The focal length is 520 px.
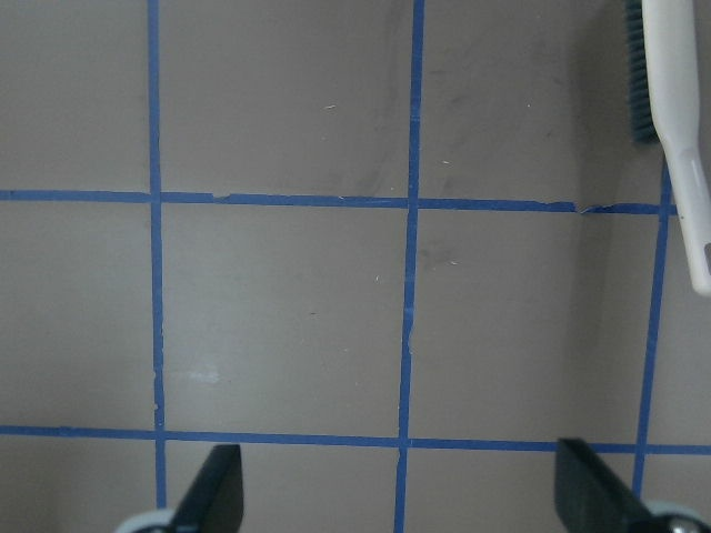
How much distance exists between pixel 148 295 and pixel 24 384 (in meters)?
0.158

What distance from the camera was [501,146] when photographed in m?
0.478

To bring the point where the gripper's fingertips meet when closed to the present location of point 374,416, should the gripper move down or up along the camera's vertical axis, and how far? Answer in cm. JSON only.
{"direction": "down", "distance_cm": 9.0}

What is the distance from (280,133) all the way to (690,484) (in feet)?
1.755

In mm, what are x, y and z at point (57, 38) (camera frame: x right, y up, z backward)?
(-275, 211, -470)

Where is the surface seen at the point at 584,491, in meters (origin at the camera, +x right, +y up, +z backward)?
(0.056, -0.055, -0.127)

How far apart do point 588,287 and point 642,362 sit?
0.094m

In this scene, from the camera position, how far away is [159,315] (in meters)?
0.502

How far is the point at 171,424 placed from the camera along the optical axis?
20.33 inches

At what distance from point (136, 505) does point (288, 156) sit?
38.8 cm

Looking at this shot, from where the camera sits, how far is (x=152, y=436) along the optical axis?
518mm

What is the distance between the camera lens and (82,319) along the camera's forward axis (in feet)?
1.652

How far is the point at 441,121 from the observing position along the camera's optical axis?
1.561 feet

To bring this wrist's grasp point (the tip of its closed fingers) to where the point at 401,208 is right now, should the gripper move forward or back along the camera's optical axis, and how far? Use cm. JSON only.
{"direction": "forward", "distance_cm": 32.6}

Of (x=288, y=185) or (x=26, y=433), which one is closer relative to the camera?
(x=288, y=185)

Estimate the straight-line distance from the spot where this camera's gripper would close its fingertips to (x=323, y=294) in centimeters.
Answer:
34.2

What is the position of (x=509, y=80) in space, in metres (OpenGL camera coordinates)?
(0.139, 0.172, -0.470)

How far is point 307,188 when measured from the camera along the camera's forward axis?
0.485 metres

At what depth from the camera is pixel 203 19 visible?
467mm

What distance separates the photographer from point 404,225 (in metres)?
0.488

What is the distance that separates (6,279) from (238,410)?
0.259m

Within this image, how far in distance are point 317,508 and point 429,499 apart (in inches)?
4.51

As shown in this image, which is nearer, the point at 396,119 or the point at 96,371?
the point at 396,119

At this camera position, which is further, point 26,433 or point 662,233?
point 26,433

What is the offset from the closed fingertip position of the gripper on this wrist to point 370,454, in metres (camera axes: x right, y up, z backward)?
(0.001, -0.130, -0.357)
